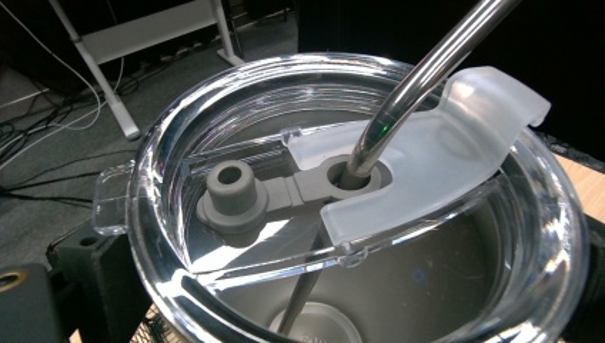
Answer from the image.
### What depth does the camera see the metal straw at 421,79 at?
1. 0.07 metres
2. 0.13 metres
1

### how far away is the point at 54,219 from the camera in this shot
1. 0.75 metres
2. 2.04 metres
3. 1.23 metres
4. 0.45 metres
3

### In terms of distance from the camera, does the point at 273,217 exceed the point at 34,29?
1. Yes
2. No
2

